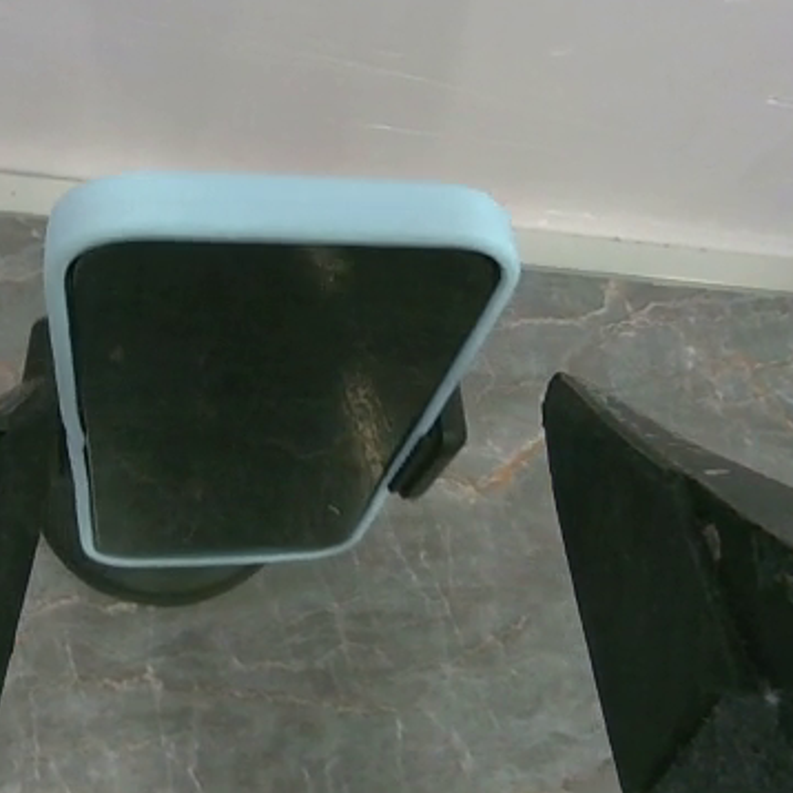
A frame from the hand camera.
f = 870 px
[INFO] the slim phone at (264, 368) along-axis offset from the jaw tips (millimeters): 7
